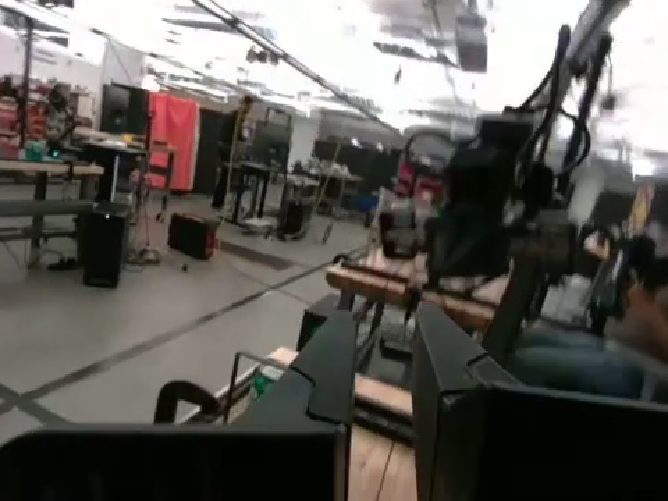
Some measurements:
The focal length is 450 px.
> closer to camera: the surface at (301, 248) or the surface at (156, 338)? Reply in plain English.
From the camera's viewpoint, the closer of the surface at (301, 248) and the surface at (156, 338) is the surface at (156, 338).
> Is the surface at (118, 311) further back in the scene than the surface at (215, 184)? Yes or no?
No
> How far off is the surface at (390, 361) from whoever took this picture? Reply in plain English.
The z-distance from the camera to the surface at (390, 361) is 9.2 feet.
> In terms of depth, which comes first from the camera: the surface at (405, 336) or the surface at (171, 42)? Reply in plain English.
Of the surface at (405, 336) and the surface at (171, 42), the shallower in depth is the surface at (405, 336).
